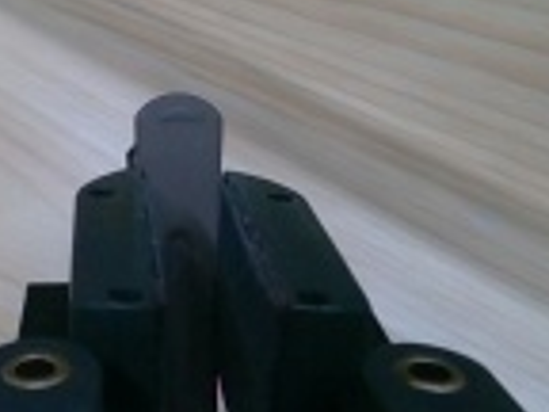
Range to pixel column 127, row 78?
Answer:
Estimated at 6.4 inches.
Out of pixel column 89, row 352 and pixel column 505, row 265, which one is the farther away?
Answer:
That's pixel column 505, row 265.
distance from pixel column 371, row 9 to pixel column 314, row 223?
Answer:
Roughly 3.7 inches in a straight line.
I'd like to know the distance between pixel column 406, row 5 and pixel column 89, row 352.
Answer:
Roughly 5.0 inches.
Pixel column 371, row 9 and pixel column 314, row 223: which is further from the camera?
Answer:
Probably pixel column 371, row 9.
Measure the straight-line distance from pixel column 409, row 139 to pixel column 505, row 265.
Answer:
Estimated: 1.1 inches.
Give the depth of pixel column 409, row 139 relative to the camera.
Answer:
Close to 6.2 inches.
